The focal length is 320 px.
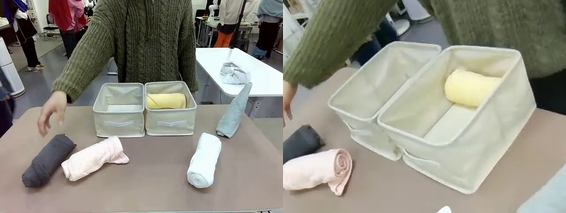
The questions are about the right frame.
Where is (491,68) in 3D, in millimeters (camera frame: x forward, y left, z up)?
(728, -157, 90)

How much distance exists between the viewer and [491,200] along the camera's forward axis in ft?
1.905

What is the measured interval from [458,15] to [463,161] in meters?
0.345

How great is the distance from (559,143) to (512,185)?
134mm

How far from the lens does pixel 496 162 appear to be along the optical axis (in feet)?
2.079

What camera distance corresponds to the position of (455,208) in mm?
596

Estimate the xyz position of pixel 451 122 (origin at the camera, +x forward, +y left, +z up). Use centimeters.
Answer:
(77.8, -6.7, -3.7)

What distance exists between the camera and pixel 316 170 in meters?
0.751

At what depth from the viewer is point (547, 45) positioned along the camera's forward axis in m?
0.672

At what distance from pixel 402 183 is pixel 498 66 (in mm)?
341

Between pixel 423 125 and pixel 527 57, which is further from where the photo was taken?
pixel 423 125

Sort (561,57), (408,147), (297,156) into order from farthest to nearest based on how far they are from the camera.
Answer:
(297,156) > (561,57) > (408,147)

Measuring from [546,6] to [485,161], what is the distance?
34.7cm

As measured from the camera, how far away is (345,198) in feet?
2.401

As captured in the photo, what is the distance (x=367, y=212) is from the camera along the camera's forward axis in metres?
0.672

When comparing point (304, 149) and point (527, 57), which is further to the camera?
point (304, 149)

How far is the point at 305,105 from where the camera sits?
1.189 m

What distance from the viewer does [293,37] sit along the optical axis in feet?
14.531

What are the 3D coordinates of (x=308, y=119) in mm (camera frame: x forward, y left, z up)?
(1098, 416, -40)

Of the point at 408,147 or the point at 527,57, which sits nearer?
the point at 408,147

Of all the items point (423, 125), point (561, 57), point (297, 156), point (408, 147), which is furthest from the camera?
point (297, 156)

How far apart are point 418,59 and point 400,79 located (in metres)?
0.106

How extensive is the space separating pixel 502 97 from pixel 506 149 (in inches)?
4.74
